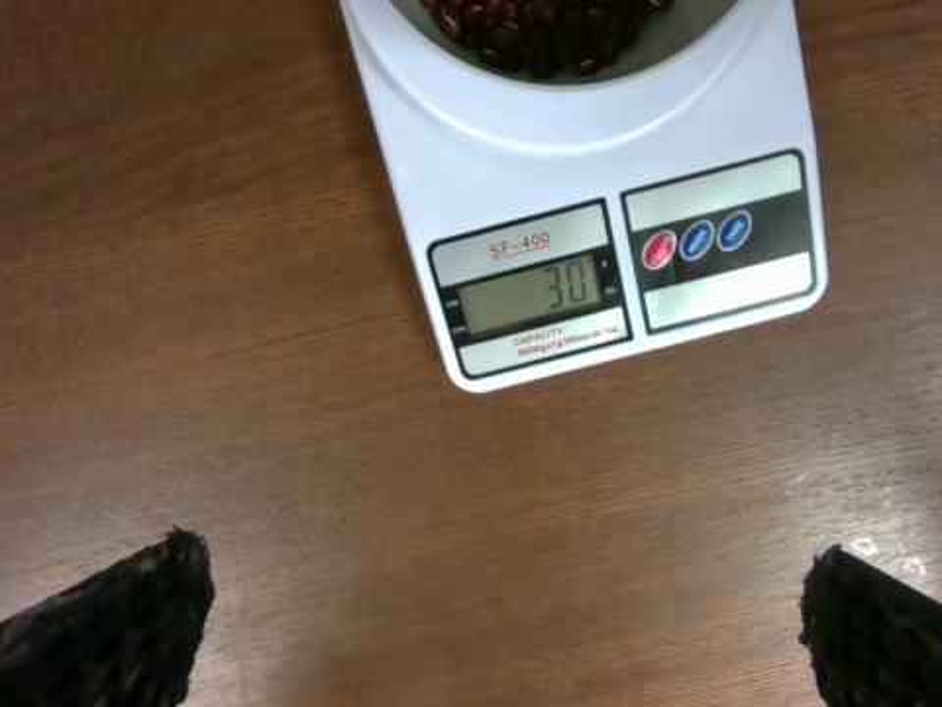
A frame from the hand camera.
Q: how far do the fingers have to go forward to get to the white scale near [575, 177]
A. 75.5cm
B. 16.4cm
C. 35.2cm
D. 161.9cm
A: B
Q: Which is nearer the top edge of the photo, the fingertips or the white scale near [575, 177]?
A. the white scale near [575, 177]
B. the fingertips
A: A
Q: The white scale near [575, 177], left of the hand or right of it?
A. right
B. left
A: A
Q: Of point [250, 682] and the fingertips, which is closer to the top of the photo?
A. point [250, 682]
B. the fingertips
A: B
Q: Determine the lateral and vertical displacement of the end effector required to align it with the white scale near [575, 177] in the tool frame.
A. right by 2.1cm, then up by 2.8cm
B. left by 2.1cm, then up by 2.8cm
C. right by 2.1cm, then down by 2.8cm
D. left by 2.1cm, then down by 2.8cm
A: A
